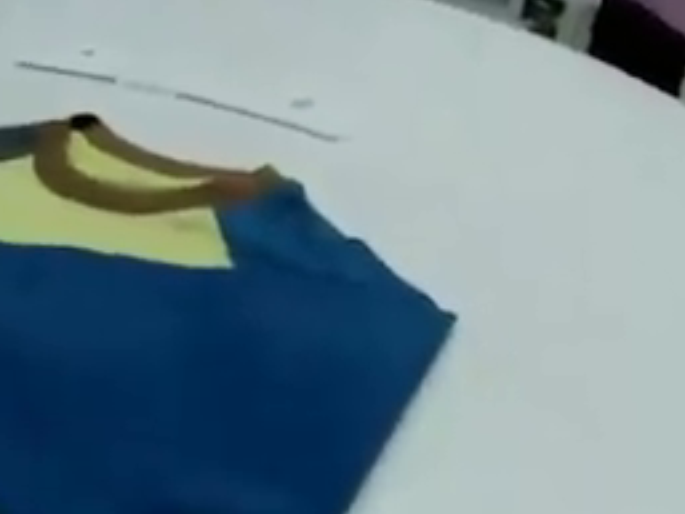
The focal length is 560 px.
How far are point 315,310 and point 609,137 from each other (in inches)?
15.65

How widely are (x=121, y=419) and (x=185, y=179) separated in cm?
14.9

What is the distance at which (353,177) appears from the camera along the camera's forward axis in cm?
30.8

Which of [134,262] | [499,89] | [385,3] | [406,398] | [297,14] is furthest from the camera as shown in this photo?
[385,3]

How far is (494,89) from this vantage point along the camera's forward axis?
49.8cm

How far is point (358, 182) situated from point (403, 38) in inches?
13.83

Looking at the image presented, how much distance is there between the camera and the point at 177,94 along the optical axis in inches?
14.55

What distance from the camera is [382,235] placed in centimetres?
26.6

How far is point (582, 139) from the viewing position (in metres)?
0.444

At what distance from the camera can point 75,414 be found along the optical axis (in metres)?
0.146

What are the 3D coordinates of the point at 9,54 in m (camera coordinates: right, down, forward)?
(-0.290, -0.203, 0.431)

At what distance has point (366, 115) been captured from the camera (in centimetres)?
38.1

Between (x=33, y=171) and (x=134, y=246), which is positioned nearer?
(x=134, y=246)

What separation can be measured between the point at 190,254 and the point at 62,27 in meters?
0.430

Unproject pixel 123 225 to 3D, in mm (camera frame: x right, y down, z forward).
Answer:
(-94, -16, 233)

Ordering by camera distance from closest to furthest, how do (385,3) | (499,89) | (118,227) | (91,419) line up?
(91,419) < (118,227) < (499,89) < (385,3)

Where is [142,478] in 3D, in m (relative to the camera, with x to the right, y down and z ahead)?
(-0.052, 0.057, 0.133)

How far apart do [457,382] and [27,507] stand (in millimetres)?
149

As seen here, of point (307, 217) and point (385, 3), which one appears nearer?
point (307, 217)

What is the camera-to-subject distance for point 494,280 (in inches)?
10.05

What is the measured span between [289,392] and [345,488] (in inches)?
1.40

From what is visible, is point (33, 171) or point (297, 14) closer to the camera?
point (33, 171)

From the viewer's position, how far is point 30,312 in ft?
0.578
